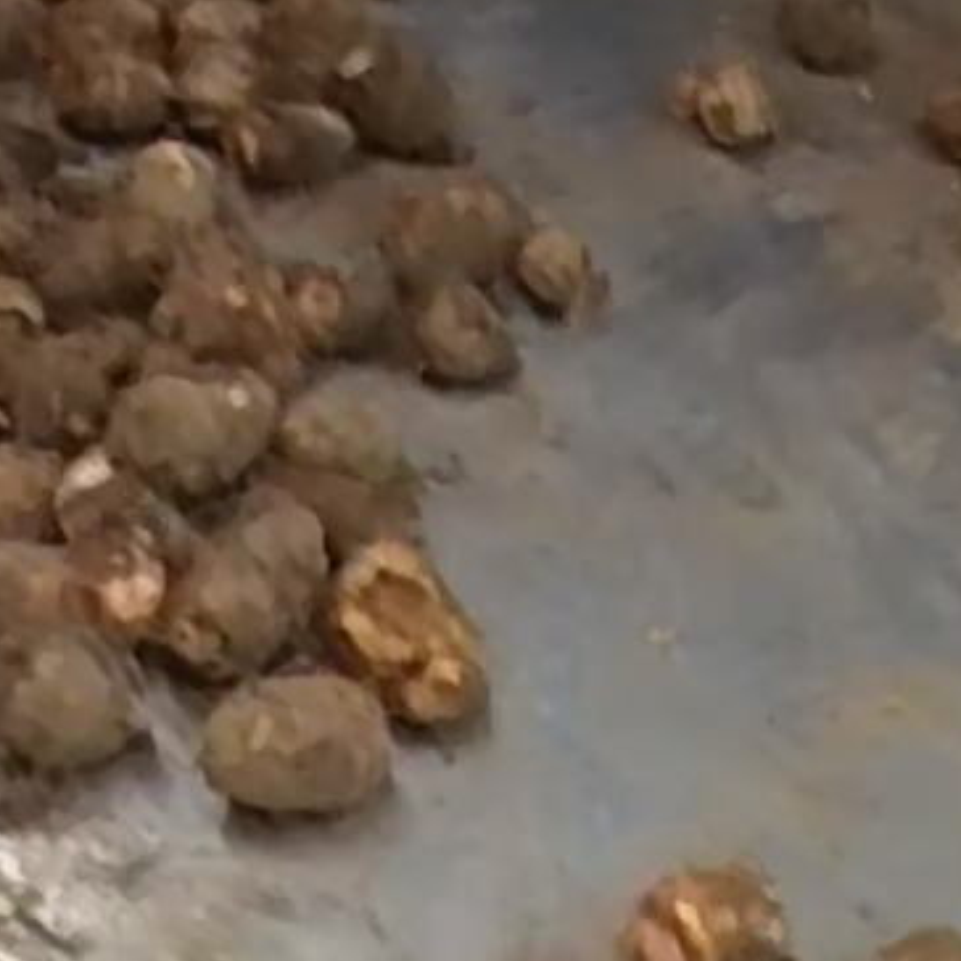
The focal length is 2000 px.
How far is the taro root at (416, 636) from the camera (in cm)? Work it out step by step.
Edge pixels: (348, 557), (468, 729)
Actual size ≈ 7.1 cm
Apparent size = √((468 − 348)² + (729 − 557)²) = 210 px
Distance = focal length × actual size / apparent size = 2000 × 7.1 / 210 = 67.6 cm
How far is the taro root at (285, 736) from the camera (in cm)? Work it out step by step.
Edge pixels: (199, 750), (394, 750)
Actual size ≈ 6.2 cm
Apparent size = 394 − 199 = 195 px
Distance = focal length × actual size / apparent size = 2000 × 6.2 / 195 = 63.6 cm
